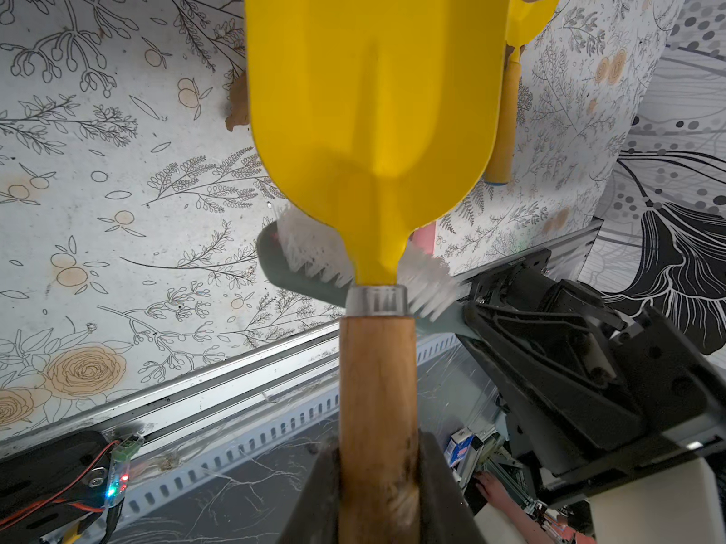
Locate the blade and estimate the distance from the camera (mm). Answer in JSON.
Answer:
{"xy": [359, 154], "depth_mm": 88}

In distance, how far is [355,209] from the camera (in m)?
0.089

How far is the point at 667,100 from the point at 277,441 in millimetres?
798

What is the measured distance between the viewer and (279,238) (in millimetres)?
103

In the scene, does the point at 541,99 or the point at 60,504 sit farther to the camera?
the point at 541,99

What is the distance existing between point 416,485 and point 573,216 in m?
0.604

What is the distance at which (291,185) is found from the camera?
0.085 meters

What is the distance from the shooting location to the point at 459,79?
8.5 centimetres

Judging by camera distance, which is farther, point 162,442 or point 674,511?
point 162,442

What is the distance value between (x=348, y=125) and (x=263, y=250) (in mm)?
46

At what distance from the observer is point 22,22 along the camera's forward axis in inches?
5.27

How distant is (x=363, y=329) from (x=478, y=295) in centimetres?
40.5

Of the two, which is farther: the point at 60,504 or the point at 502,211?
the point at 502,211

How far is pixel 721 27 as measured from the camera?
45.2 cm

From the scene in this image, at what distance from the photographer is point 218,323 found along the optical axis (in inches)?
9.57

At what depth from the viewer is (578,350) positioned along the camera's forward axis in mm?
156

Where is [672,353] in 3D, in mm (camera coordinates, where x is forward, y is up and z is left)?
(131, -34, -138)

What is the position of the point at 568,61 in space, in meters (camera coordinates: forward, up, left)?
(0.341, 0.225, -0.235)
